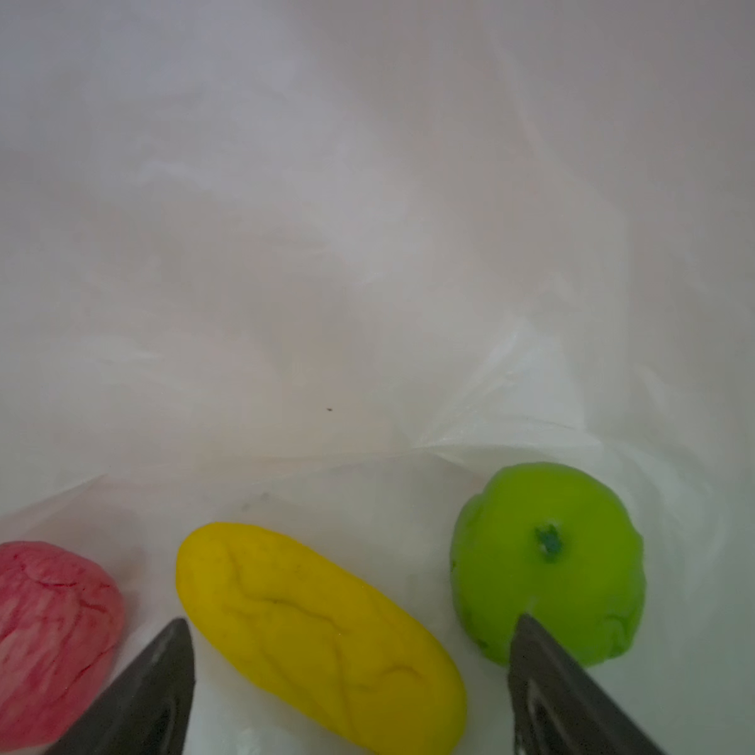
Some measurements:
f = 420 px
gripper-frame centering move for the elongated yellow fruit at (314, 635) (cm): 1 to the left; 5 down
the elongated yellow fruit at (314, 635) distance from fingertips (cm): 7
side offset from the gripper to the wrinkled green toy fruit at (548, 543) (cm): 7 to the right
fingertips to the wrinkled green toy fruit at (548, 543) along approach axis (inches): 2
